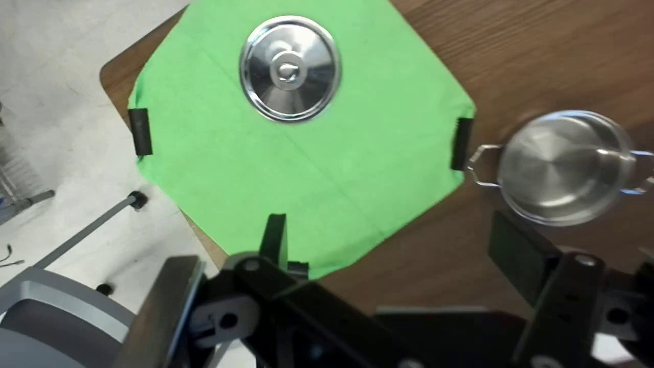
Measured in 3D, the distance from the point at column 252, row 68 to the point at column 91, row 155 is 110.5 centimeters.
The distance from the camera to the point at column 91, row 155 is 121.7 centimeters.
The distance of the point at column 556, row 305 from the point at column 289, row 184 is about 32.1 centimeters.
The estimated depth of the point at column 274, row 170 from the camera is 39.2 centimeters.
The camera's distance to the point at column 103, row 321 is greater than its distance to the point at column 289, row 184 by 42.9 centimeters.
The scene depth at the point at column 556, row 305 is 8.8 centimeters.
